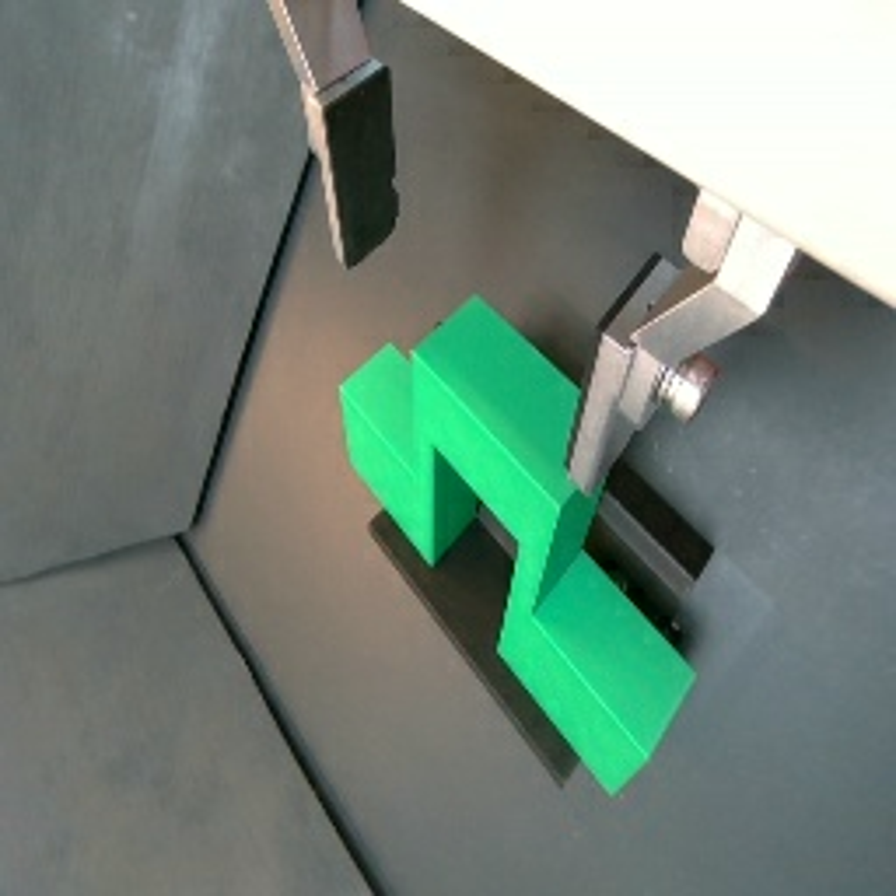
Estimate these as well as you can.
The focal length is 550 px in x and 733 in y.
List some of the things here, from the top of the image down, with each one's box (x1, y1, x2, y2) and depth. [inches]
- green plastic block: [340, 298, 693, 794]; 6.5 in
- black plastic base: [371, 466, 710, 784]; 7.2 in

